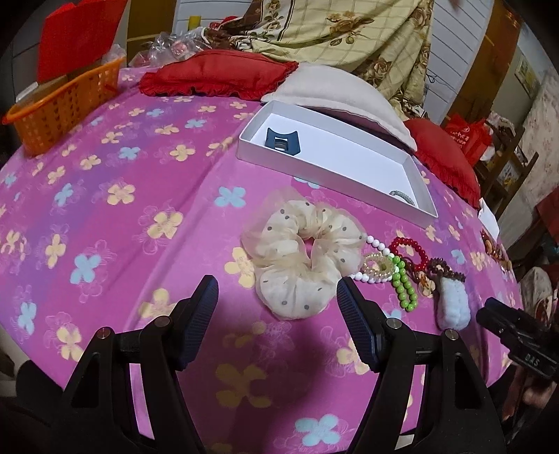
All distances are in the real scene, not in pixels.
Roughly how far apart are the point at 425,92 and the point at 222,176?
1.411m

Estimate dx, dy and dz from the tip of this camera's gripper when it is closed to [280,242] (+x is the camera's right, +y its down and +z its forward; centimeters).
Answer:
(0.4, -2.2, 5.8)

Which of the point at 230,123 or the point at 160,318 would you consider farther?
the point at 230,123

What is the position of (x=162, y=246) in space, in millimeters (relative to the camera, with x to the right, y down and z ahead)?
(-111, 18, 190)

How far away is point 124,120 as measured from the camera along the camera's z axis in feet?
1.030

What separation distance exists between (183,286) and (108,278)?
7.6cm

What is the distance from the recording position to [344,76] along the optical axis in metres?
0.469

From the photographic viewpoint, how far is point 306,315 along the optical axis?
0.533 ft

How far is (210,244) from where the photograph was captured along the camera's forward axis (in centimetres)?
20.5

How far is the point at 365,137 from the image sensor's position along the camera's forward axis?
0.421 metres

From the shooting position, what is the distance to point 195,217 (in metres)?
0.220

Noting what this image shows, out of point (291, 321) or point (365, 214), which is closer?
point (291, 321)

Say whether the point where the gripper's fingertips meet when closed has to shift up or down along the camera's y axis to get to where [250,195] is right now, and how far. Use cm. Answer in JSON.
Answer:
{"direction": "up", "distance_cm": 7.5}

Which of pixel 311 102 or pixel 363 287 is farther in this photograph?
pixel 311 102

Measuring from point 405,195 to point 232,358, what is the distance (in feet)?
1.211

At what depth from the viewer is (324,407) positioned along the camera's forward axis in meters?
0.131

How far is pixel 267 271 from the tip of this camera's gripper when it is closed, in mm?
47

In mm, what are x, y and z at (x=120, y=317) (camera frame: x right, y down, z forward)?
(-130, 74, 134)

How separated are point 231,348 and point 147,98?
0.552 meters

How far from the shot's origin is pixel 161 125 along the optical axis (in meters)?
0.318

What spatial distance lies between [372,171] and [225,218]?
11.64 inches

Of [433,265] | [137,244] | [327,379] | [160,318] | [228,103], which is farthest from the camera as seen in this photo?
[228,103]

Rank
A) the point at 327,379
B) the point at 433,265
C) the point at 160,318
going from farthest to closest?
the point at 433,265 → the point at 327,379 → the point at 160,318

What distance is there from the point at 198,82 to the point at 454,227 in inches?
26.84

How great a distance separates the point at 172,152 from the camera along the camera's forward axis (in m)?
0.277

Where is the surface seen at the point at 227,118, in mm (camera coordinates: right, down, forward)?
(-93, -212, 371)

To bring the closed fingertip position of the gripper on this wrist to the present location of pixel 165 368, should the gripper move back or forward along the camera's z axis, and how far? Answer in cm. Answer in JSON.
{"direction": "back", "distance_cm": 8.1}
